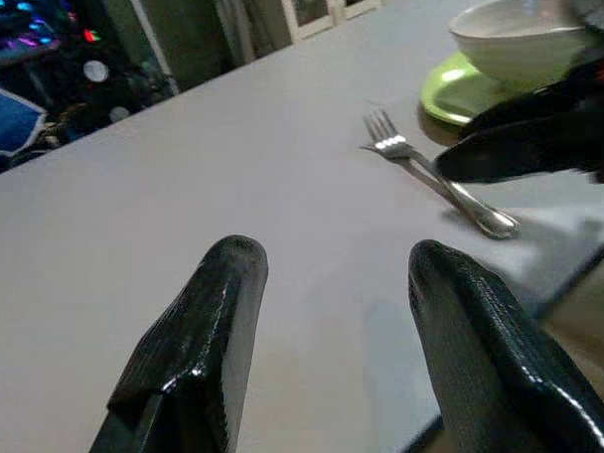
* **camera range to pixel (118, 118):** 39.2 in
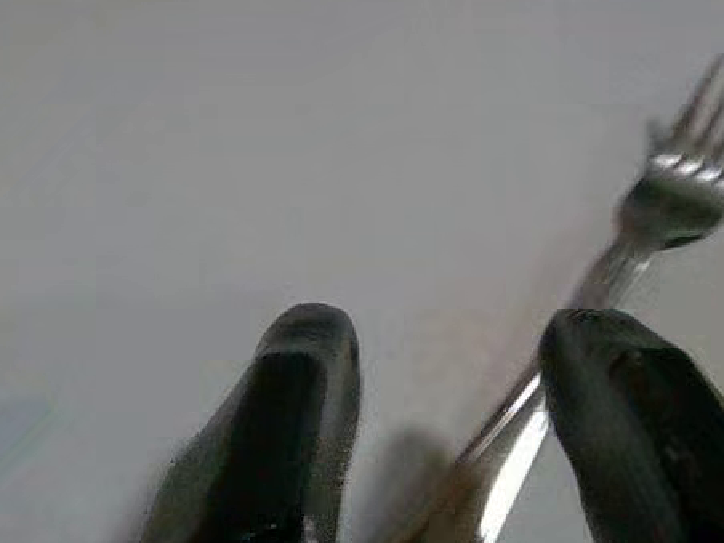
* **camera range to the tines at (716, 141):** 7.2 in
